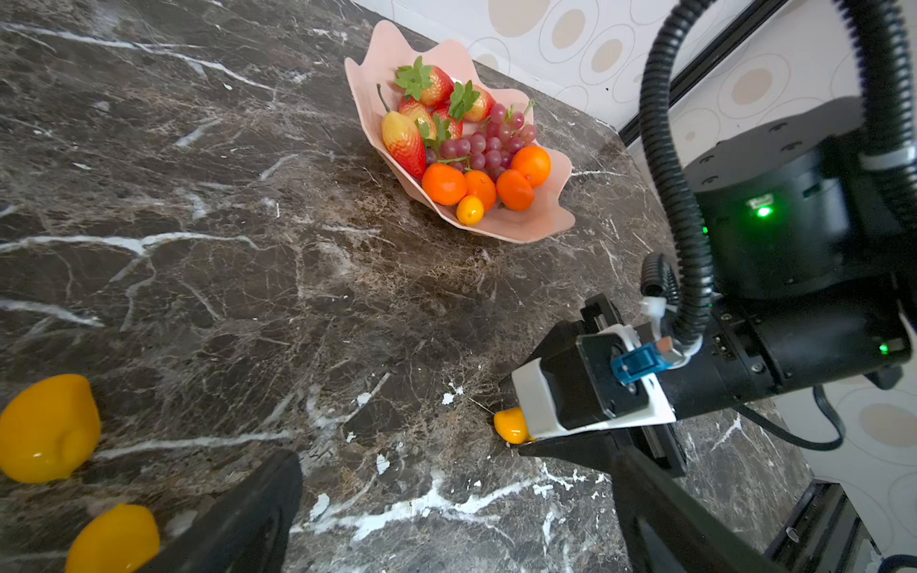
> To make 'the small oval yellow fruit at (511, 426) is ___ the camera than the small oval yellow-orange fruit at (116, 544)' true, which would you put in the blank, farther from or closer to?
Farther from.
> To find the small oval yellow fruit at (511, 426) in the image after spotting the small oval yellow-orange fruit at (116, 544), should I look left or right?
Right.
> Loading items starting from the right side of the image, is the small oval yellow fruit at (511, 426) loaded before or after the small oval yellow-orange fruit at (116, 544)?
Before.
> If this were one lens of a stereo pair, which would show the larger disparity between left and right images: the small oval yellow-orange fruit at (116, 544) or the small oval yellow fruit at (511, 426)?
The small oval yellow-orange fruit.
